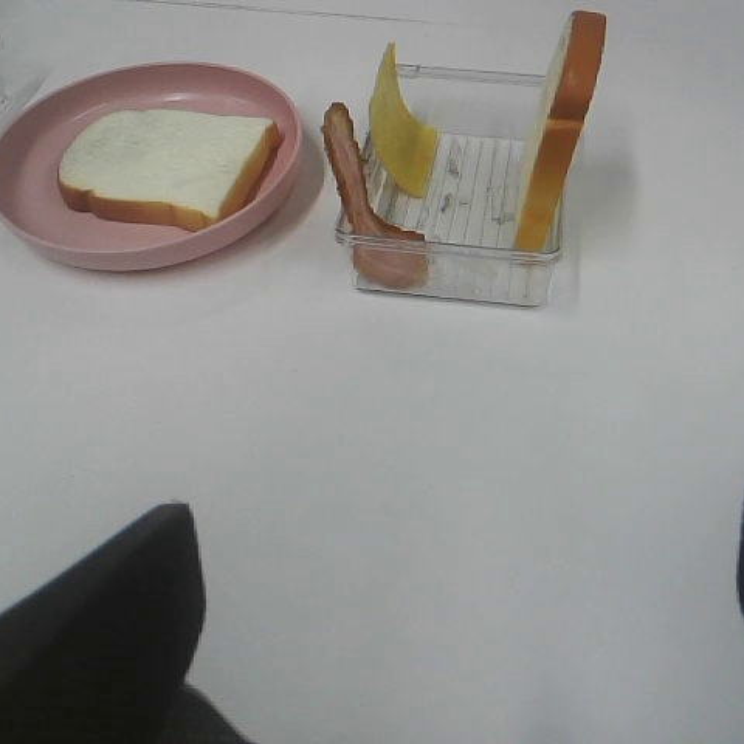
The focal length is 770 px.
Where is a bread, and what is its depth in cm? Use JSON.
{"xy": [157, 166], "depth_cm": 51.4}
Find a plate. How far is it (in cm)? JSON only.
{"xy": [22, 163], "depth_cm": 53.4}
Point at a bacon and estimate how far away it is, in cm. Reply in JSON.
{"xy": [399, 270], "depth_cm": 46.5}
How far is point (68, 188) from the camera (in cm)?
50.6
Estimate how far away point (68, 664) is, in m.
0.082
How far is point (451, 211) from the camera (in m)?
0.533
